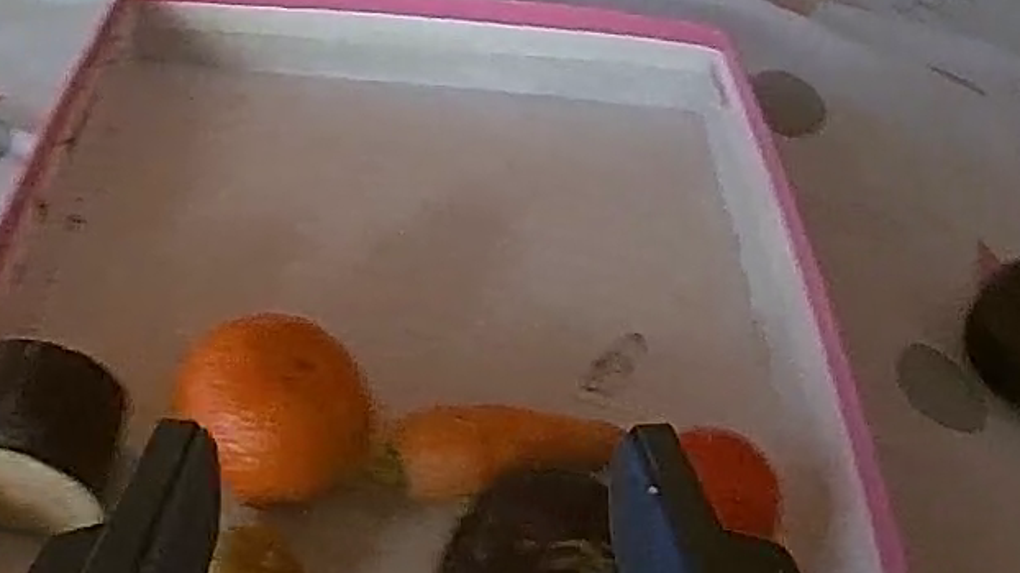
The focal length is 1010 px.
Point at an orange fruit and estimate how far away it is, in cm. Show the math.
Position in the image: (276, 393)
Opposite edges: (218, 325), (333, 483)
Size in the image = √((333 - 218)² + (483 - 325)²) = 195 px
Actual size ≈ 3.7 cm
Depth = focal length × actual size / size in the image = 1010 × 3.7 / 195 = 19.2 cm
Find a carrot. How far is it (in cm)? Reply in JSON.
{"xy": [450, 452], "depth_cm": 19.2}
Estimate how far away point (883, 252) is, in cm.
27.7
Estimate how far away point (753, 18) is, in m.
0.343
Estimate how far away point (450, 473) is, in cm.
19.1
